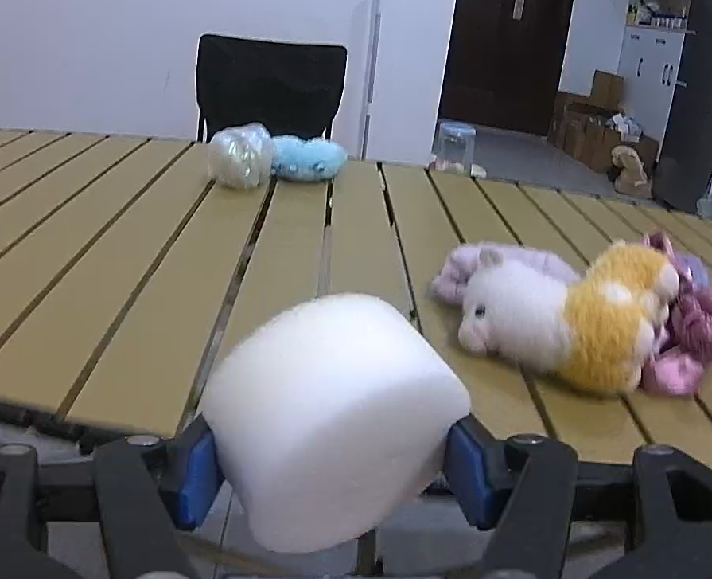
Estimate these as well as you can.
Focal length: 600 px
The distance from the camera to the point at (x=234, y=1) comes out to 1.69 m.
From the look of it, the point at (x=663, y=11) is 3.43 m from the camera.
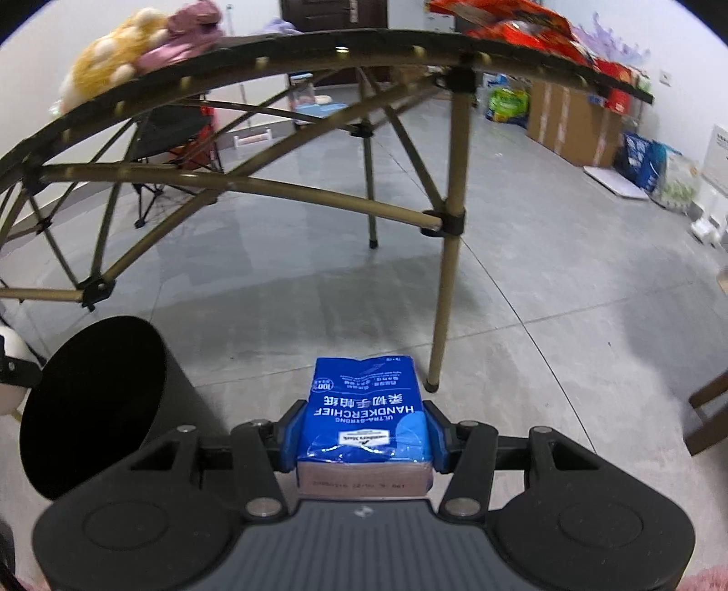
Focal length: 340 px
The distance from the camera to the point at (x=338, y=149) comes out to 1.39 m.
From the look of it, the point at (x=624, y=339) is 0.60 m from the camera.
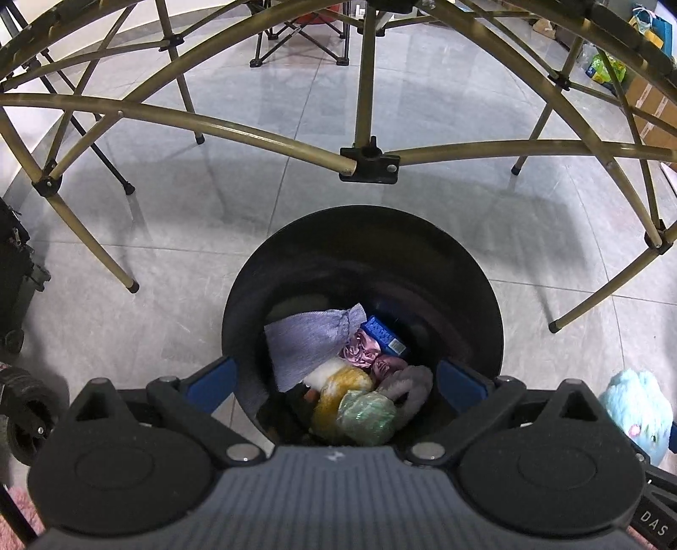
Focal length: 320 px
The distance from the camera to the point at (x=141, y=227) comes out to 0.59 m.
From the look of it, the point at (x=321, y=158) is 0.23 m from the camera.
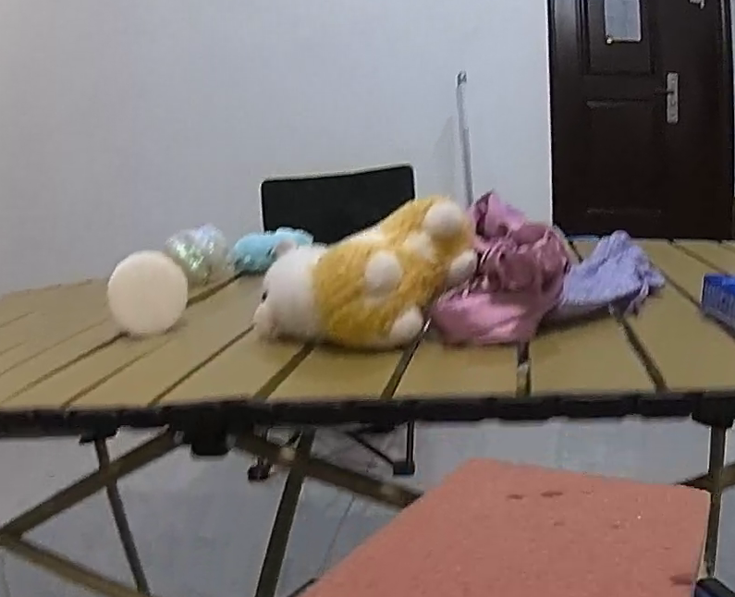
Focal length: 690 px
The distance from the camera to the point at (x=247, y=232) comes out to 2.13 m.
From the look of it, the point at (x=6, y=455) is 1.72 m from the camera.
